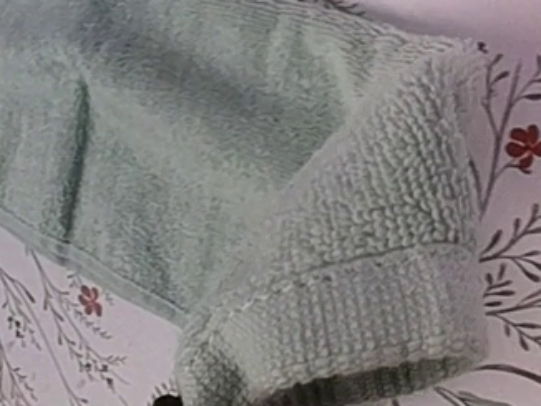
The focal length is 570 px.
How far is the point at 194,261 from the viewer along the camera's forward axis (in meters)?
0.210

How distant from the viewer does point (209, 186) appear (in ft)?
0.672

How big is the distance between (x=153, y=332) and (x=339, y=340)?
0.146m

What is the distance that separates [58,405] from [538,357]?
0.211 metres

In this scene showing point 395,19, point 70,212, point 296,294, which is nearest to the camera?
point 296,294

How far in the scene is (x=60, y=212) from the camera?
0.235 m

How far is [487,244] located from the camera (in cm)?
16.6

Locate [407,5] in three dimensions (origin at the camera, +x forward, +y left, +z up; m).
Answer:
(0.169, -0.045, 0.061)

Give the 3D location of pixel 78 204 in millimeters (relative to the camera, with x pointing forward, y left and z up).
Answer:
(231, 81, -2)

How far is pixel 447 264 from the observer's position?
0.307 feet

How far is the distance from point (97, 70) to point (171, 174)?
2.21 inches

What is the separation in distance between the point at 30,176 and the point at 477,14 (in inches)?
7.76

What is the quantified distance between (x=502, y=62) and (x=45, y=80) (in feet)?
0.612

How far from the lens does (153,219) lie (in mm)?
216

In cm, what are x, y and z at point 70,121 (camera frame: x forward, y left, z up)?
(22.9, 8.5, 3.4)

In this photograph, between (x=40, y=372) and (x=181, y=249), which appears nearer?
(x=181, y=249)

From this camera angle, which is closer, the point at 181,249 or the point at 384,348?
the point at 384,348

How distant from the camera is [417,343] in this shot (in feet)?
0.303

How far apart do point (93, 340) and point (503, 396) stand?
16.7 cm

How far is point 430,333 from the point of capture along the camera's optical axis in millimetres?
92

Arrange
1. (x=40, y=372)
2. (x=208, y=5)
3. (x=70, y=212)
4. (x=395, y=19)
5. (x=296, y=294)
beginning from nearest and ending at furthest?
(x=296, y=294)
(x=395, y=19)
(x=208, y=5)
(x=70, y=212)
(x=40, y=372)

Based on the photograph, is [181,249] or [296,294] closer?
[296,294]

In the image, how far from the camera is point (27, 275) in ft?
0.826
